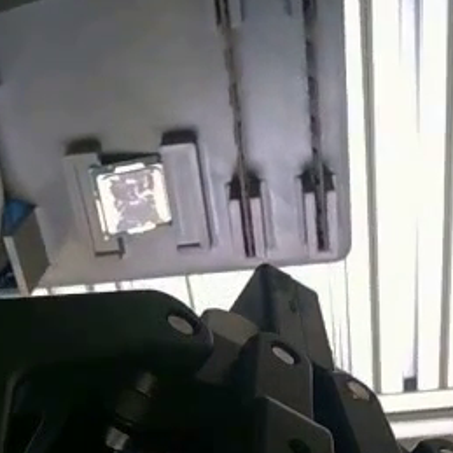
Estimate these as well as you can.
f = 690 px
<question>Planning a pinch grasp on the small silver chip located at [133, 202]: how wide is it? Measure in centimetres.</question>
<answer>3.5 cm</answer>
